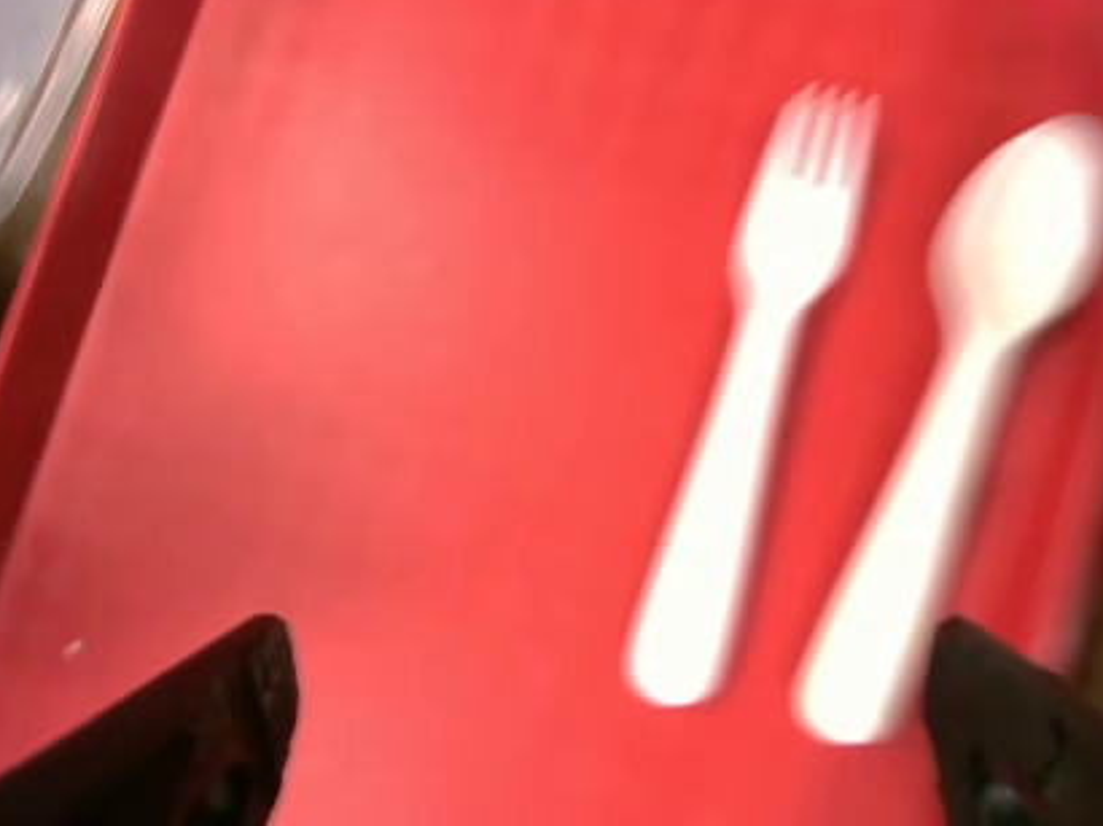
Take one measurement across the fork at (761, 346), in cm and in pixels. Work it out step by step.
Actual size ≈ 16.8 cm
Edge pixels: (655, 700), (840, 89)
Apparent size = sqrt((840 - 655)^2 + (700 - 89)^2) = 638 px
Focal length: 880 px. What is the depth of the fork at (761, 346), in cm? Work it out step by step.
Distance = focal length * actual size / apparent size = 880 * 16.8 / 638 = 23.2 cm
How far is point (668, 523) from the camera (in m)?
0.232
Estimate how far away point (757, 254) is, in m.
0.230
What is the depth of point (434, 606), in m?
0.240
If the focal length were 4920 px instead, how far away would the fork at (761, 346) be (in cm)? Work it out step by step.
Distance = focal length * actual size / apparent size = 4920 * 16.8 / 638 = 129.6 cm
